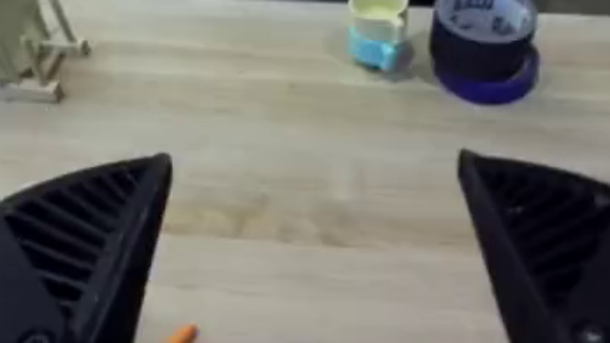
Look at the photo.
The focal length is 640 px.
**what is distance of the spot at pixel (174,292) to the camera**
around 484 mm

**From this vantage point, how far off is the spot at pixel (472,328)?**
around 466 mm

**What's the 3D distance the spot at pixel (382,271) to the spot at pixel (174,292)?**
around 155 mm

